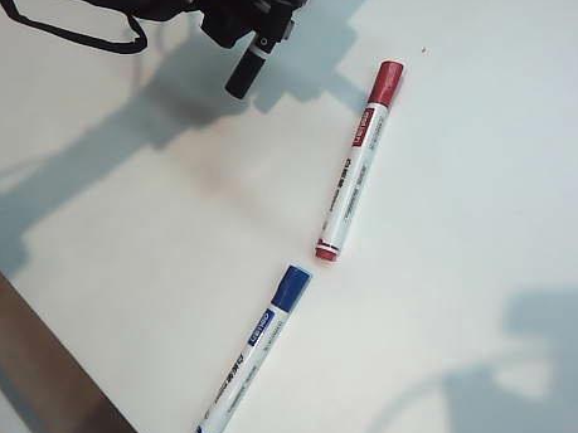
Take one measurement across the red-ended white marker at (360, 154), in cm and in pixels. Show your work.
True span ≈ 14.3 cm
Opposite edges: (325, 258), (393, 62)
Span in pixels = √((393 - 325)² + (258 - 62)²) = 207 px
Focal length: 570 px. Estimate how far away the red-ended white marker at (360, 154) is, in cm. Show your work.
Distance = focal length · true span / span in pixels = 570 · 14.3 / 207 = 39.4 cm
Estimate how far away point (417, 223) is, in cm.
38.9
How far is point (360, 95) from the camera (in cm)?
41.6
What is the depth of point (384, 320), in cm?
38.7
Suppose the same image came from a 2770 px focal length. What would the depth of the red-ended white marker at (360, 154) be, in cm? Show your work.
Distance = focal length · true span / span in pixels = 2770 · 14.3 / 207 = 191.4 cm
